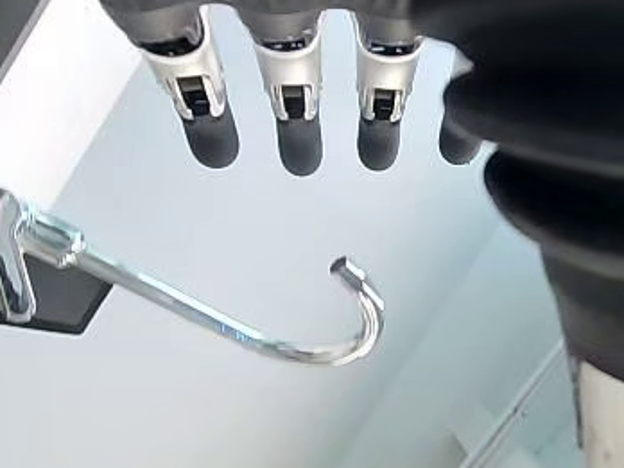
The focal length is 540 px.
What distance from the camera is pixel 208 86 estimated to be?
0.152 meters

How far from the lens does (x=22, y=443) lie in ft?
5.445

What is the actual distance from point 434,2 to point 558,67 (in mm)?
16

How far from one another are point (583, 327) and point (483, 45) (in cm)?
4.0

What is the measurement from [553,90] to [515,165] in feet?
0.045

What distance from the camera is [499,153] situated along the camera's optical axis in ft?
0.227

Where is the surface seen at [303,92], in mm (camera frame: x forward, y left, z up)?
(165, 2, 43)

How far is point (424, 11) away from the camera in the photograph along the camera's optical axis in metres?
0.060

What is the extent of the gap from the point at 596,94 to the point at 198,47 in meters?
0.103

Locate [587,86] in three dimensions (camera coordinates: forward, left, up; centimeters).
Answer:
(4.9, -2.7, 1.5)

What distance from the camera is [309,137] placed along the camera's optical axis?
187mm

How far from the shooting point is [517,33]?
5.2 centimetres

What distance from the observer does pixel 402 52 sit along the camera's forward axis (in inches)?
5.36

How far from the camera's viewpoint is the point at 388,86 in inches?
5.95

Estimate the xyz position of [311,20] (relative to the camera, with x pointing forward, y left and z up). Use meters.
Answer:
(0.123, 0.000, 0.049)

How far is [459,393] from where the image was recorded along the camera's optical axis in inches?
80.06
